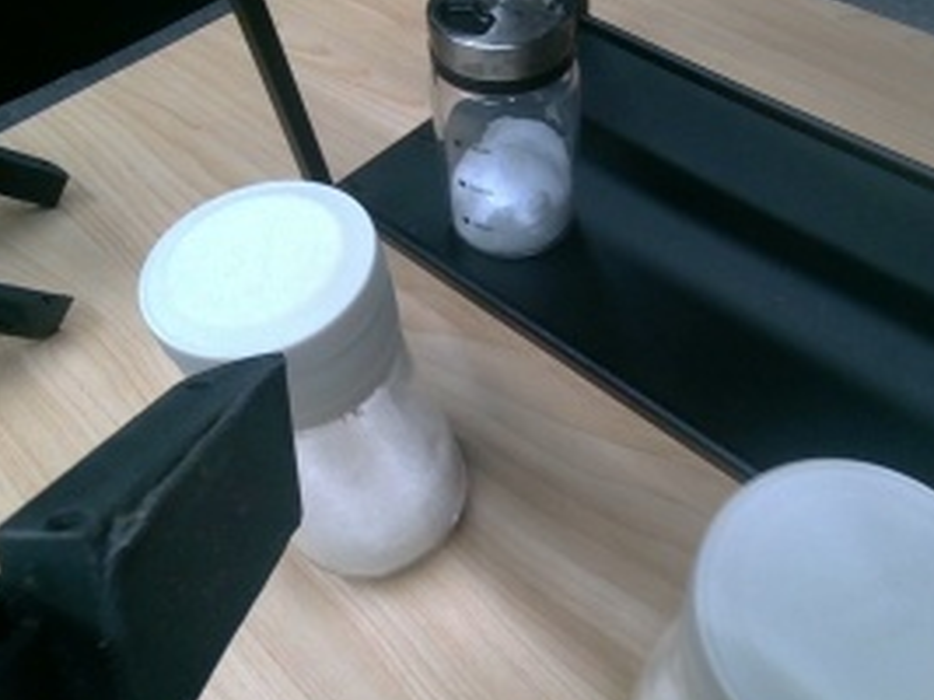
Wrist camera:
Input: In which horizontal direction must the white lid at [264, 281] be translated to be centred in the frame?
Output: right
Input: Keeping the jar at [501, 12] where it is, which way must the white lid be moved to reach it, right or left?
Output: right
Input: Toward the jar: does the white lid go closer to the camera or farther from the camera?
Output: farther
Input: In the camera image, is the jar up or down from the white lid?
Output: up
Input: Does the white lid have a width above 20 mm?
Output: yes
